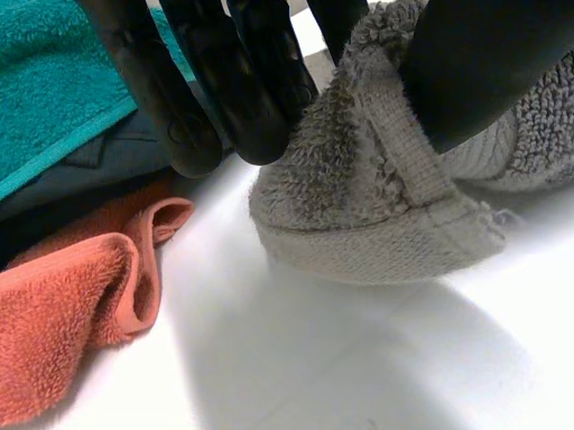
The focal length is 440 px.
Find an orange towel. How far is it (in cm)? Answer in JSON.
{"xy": [43, 321], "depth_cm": 17.1}
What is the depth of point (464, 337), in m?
0.133
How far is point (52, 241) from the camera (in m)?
0.211
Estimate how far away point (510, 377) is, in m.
0.118
